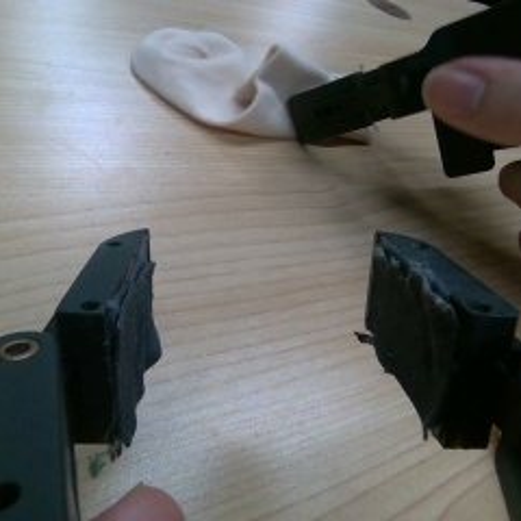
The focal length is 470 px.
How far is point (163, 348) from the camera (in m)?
0.13
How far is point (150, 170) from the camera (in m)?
0.18
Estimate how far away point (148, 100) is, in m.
0.22
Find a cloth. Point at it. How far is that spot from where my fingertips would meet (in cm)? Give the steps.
Where the fingertips would meet: pixel (255, 291), depth ≈ 11.4 cm
Cloth: pixel (229, 92), depth ≈ 23.0 cm
Ahead = object depth - fingertip depth = 23.0 - 11.4 = 11.6 cm
Right of the fingertips ≈ -0.3 cm
Down from the fingertips ≈ -9.0 cm
Distance = sqrt(ahead^2 + right^2 + down^2) = sqrt(11.6^2 + (-0.3)^2 + (-9.0)^2) = 14.7 cm
